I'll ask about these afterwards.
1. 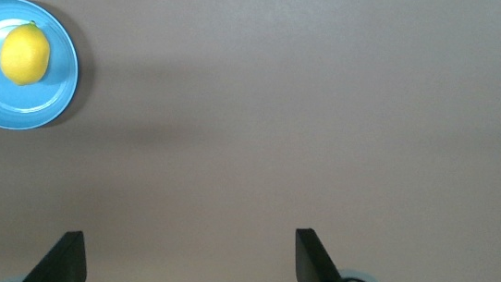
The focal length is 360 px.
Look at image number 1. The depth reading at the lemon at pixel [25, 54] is 0.487 meters.
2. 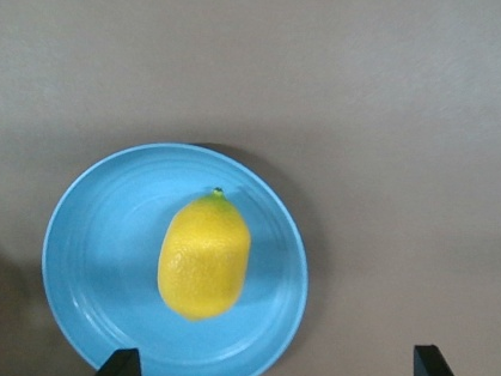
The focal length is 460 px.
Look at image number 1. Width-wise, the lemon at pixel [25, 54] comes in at 0.076 meters.
